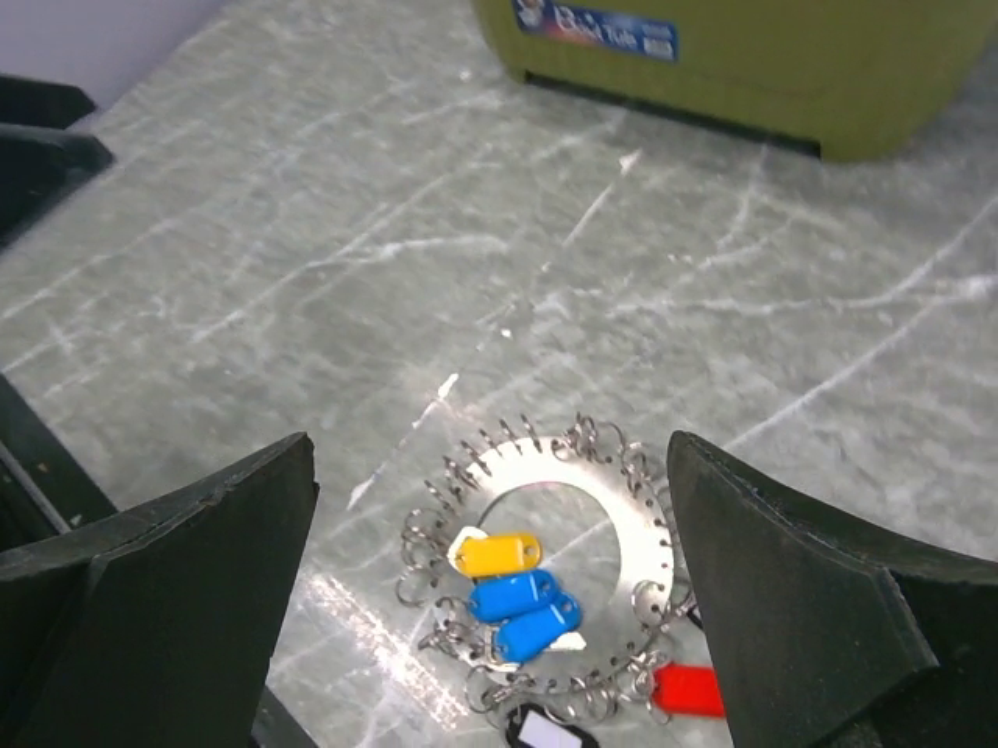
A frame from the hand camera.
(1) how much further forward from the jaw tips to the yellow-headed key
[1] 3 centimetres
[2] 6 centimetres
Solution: 2
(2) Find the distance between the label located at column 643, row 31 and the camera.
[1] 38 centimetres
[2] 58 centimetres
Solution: 1
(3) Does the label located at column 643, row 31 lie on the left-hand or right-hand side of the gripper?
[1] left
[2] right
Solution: 2
